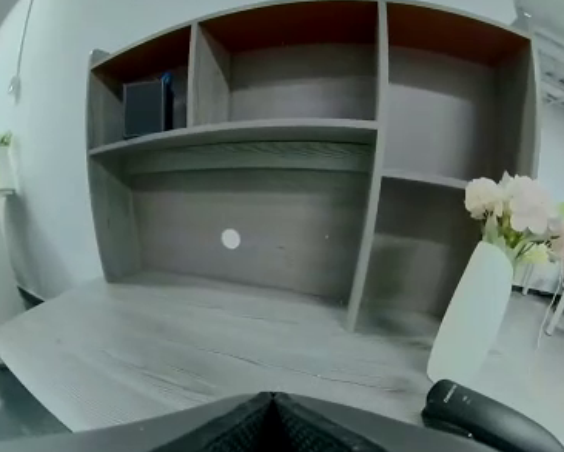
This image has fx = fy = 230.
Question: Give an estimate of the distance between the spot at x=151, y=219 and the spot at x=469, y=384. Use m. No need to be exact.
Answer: The distance is about 0.79 meters.

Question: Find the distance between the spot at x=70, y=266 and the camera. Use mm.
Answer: 769 millimeters, roughly.

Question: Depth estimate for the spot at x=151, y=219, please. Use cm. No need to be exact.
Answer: Close to 61 centimeters.

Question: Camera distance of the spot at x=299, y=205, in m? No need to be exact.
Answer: It's 0.50 meters away.

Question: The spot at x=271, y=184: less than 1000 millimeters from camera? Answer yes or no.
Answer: yes

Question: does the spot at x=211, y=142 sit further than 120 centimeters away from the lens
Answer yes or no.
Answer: no

